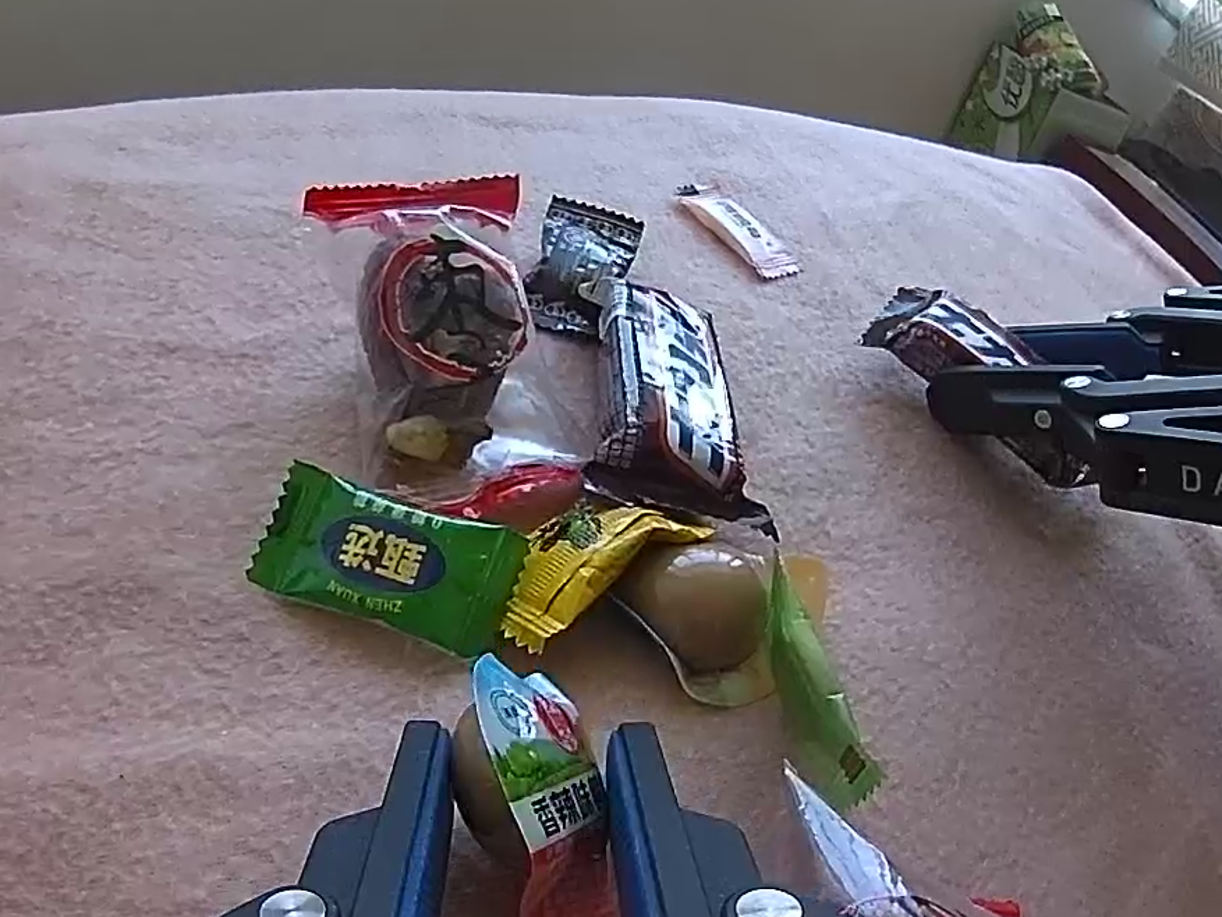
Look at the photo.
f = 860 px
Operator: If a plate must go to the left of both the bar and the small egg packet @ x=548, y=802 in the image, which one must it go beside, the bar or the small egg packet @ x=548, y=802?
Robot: the small egg packet
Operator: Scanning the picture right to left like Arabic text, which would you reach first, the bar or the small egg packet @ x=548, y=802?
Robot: the bar
